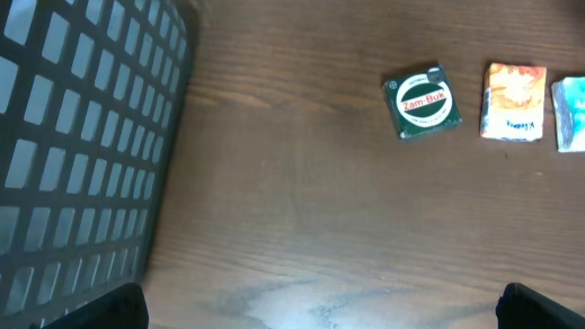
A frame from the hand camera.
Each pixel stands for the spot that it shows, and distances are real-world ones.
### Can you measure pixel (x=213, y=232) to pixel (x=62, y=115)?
Close to 0.209 m.

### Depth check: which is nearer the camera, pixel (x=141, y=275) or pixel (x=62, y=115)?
Pixel (x=62, y=115) is closer.

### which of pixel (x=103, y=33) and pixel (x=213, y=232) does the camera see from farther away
Pixel (x=213, y=232) is the farther one.

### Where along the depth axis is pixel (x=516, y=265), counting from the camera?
Approximately 0.352 m.

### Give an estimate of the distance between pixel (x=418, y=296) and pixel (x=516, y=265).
Roughly 0.105 m in a straight line.

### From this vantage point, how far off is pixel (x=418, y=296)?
The camera is 0.360 m from pixel (x=418, y=296).

